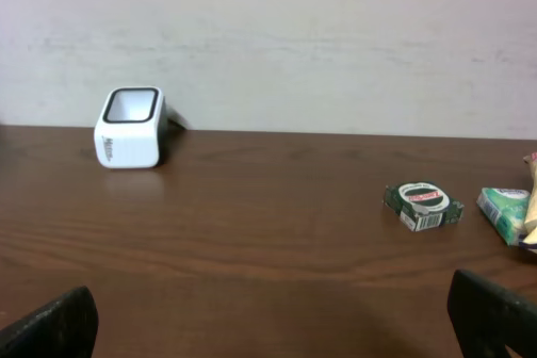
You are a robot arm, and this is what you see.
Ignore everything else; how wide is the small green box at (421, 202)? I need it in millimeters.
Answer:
roughly 70 millimeters
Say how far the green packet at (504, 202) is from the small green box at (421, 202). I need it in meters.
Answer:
roughly 0.090 meters
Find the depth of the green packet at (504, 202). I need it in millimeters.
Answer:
roughly 378 millimeters
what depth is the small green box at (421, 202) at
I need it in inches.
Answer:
roughly 15.1 inches
